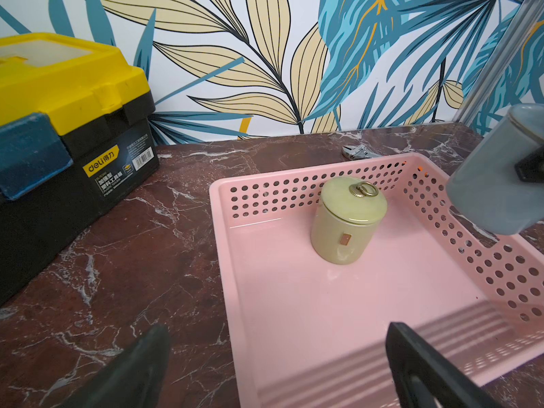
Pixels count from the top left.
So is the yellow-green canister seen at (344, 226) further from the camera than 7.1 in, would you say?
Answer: Yes
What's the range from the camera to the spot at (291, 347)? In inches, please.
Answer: Roughly 9.6 in
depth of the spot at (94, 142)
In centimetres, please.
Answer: Roughly 28.5 cm
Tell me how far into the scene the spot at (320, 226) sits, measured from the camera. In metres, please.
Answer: Roughly 0.294 m
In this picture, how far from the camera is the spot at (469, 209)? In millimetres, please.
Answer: Roughly 220 mm
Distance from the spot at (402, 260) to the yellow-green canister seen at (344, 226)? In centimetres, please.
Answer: Roughly 13.1 cm
